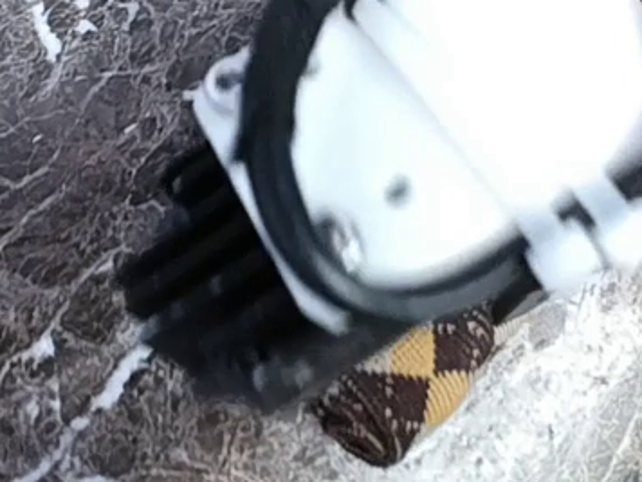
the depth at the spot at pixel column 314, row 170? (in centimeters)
Roughly 6.4 cm.
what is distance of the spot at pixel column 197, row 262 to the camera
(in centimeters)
7.2 cm, roughly.
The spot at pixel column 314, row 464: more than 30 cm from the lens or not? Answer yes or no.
no
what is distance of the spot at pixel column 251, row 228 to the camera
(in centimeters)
The depth is 7.1 cm.
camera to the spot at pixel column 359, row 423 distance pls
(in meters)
The depth is 0.143 m.
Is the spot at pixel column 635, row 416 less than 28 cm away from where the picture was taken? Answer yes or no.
yes
